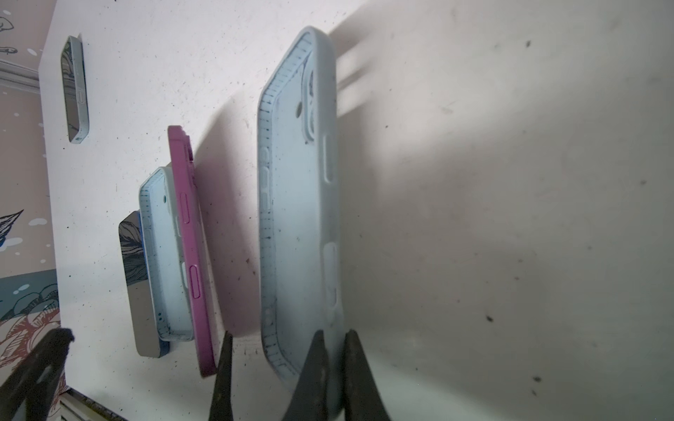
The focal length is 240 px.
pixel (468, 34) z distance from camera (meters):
0.095
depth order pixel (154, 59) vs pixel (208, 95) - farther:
pixel (154, 59)
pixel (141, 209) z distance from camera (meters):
0.251
